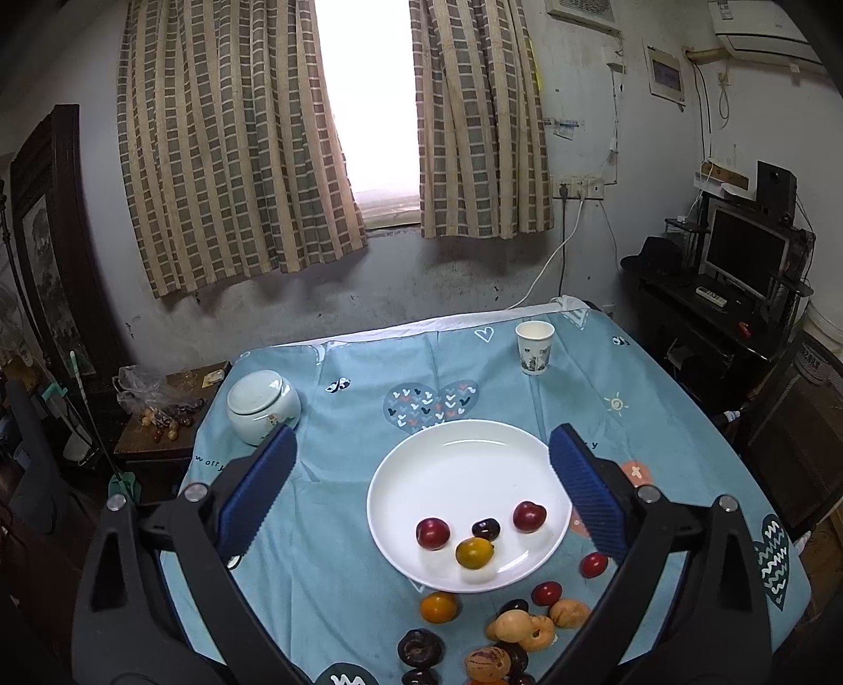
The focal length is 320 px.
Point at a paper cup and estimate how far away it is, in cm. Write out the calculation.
Pixel: (533, 334)
Edges: (535, 320), (535, 374)
Apparent size = 374 − 320 = 54 px
Physical size ≈ 10.1 cm
Distance from the camera = focal length × physical size / apparent size = 320 × 10.1 / 54 = 59.9 cm
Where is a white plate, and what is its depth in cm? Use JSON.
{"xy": [469, 472], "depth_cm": 41.8}
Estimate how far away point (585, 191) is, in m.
1.078
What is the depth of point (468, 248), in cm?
115.8
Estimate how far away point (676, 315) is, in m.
0.912
